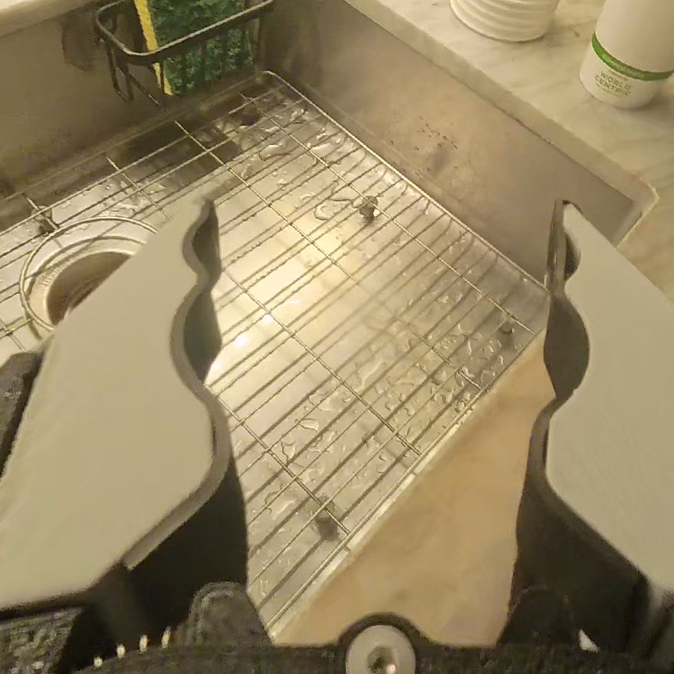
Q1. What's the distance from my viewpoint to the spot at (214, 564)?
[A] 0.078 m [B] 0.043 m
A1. A

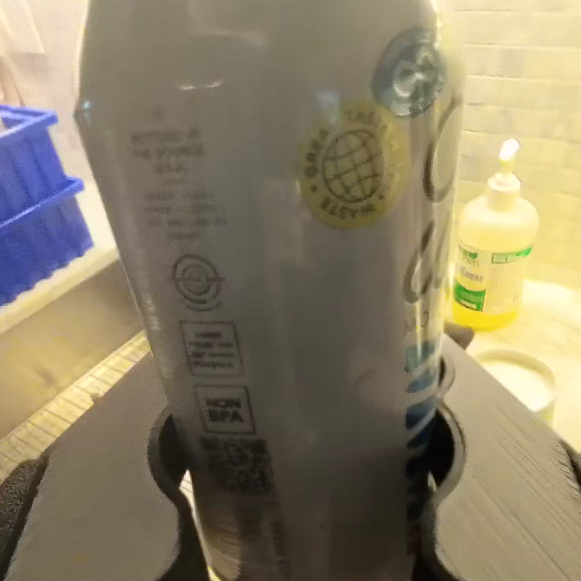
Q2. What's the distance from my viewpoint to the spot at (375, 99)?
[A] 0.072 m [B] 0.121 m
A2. A

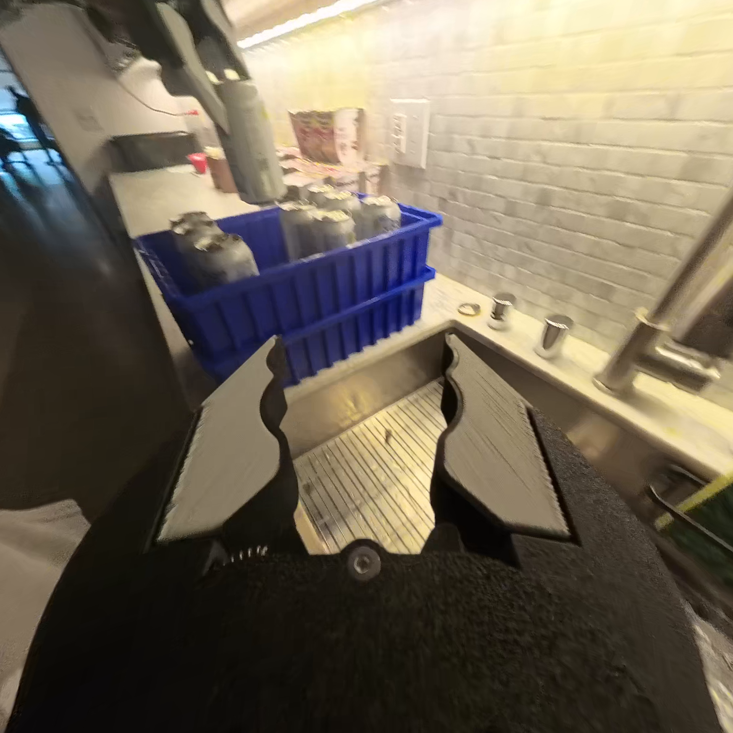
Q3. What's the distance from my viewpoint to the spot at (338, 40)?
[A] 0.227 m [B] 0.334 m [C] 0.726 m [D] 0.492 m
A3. C

